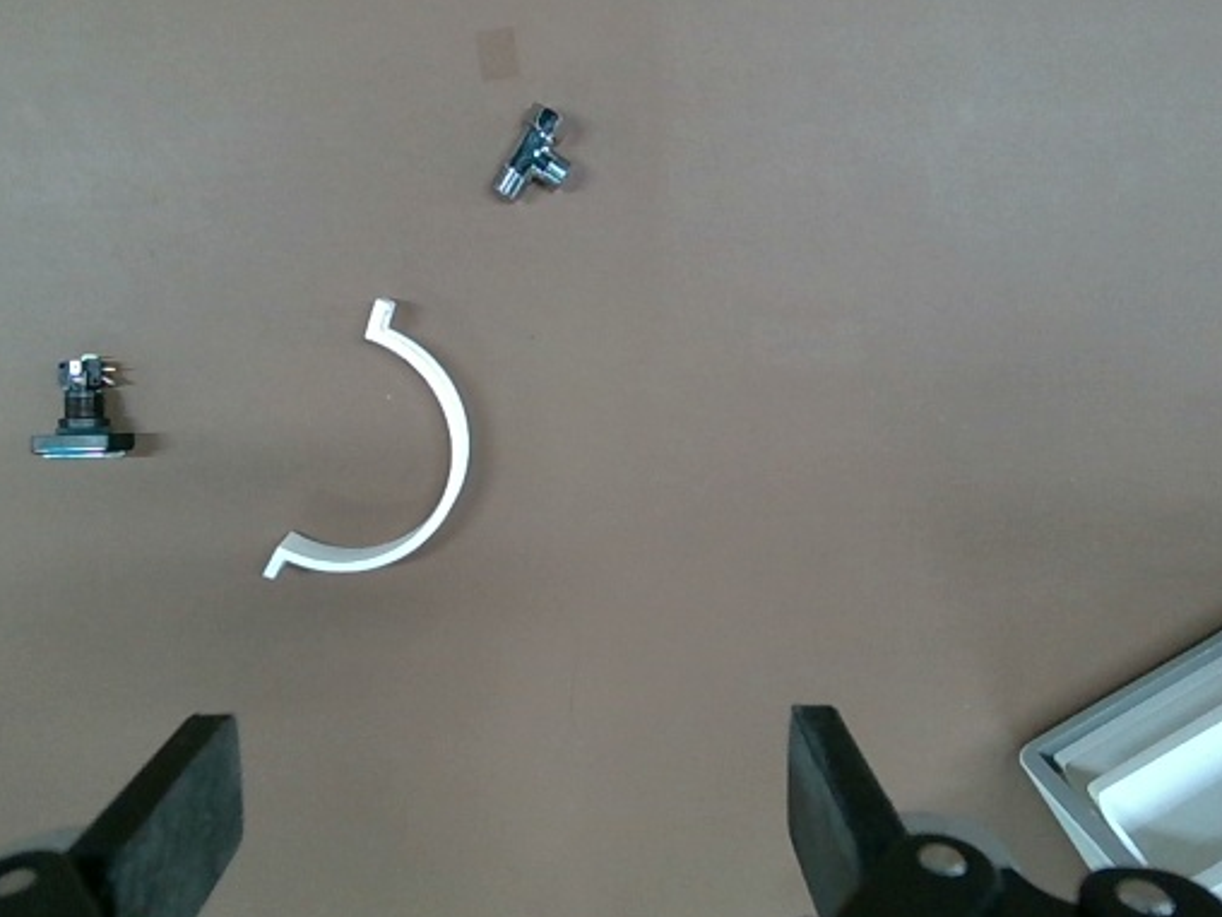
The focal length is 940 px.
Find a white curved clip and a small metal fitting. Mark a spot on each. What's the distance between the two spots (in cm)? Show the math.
White curved clip: at (311, 554), depth ≈ 59.8 cm
Small metal fitting: at (80, 439), depth ≈ 58.5 cm
Gap in the image plane ≈ 16.1 cm
Depth gap = 59.8 − 58.5 = 1.3 cm
Straight-line distance = √(gap in the image plane² + depth gap²) = √(16.1² + 1.3²) = 16.2 cm
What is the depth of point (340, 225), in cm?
58.3
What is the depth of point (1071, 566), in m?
0.599
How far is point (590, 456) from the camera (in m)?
0.598
